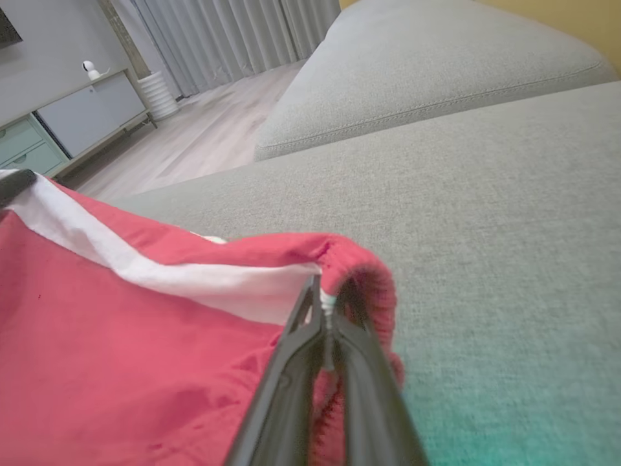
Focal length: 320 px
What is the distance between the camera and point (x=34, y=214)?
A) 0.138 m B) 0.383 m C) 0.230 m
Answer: C
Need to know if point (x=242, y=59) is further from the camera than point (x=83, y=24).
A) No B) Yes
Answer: B
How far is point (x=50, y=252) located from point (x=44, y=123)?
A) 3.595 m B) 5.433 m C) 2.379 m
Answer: C
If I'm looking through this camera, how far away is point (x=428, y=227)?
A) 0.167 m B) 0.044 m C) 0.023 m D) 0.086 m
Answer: A
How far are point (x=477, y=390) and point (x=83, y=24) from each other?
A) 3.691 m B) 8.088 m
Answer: A
